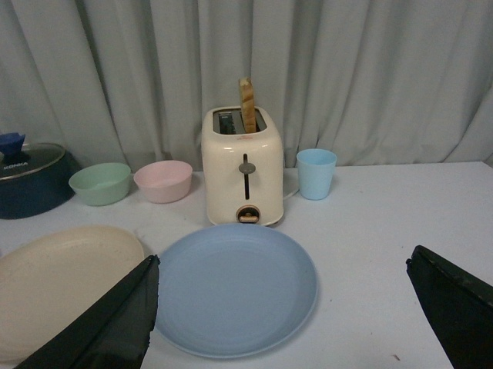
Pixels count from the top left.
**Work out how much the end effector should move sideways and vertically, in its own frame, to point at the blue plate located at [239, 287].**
left: 1.9 centimeters, down: 26.0 centimeters

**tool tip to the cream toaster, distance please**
around 36.6 centimeters

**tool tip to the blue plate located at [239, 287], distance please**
around 34.1 centimeters

